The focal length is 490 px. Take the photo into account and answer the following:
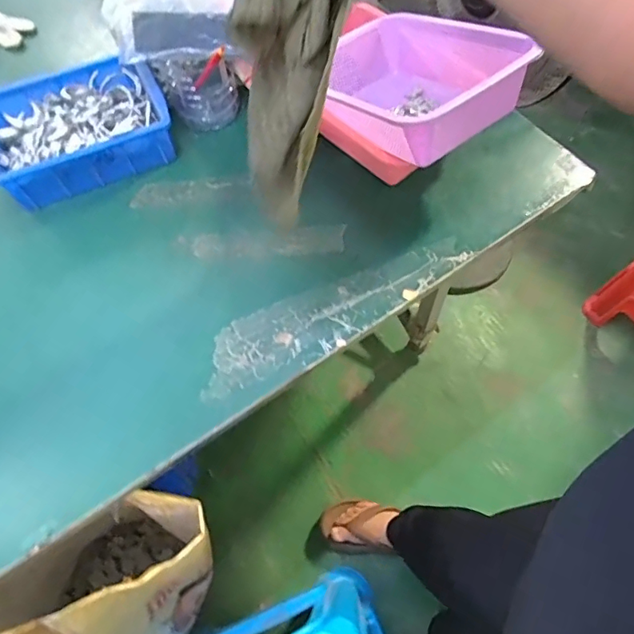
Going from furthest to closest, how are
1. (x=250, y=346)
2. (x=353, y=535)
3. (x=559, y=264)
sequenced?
(x=559, y=264) > (x=353, y=535) > (x=250, y=346)

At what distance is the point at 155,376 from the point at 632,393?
1.227 meters

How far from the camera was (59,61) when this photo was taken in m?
0.891

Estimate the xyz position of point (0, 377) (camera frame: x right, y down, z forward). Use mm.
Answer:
(-393, 76, 640)

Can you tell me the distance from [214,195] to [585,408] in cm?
109.3

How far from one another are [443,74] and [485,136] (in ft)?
0.359

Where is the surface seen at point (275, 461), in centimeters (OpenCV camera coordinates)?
(-10.1, 36.1, 123.6)

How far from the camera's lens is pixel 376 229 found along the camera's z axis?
0.681 m

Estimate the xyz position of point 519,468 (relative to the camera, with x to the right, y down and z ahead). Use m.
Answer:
(0.508, 0.379, 1.204)

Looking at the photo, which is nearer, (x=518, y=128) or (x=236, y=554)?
(x=518, y=128)

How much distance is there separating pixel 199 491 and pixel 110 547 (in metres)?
0.229

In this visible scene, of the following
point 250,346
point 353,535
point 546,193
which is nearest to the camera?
point 250,346

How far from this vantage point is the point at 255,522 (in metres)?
1.168

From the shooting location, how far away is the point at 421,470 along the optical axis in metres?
1.230

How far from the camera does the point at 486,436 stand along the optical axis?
124.8 centimetres

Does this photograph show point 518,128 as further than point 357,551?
No

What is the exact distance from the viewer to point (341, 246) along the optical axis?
660 millimetres

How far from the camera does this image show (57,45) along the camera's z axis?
0.899 meters

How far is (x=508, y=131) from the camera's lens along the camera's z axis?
28.52 inches

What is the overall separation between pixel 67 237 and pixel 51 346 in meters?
0.150

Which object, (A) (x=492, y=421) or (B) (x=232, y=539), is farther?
(A) (x=492, y=421)

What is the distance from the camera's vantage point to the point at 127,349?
676mm

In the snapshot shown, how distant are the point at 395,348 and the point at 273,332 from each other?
0.781 m
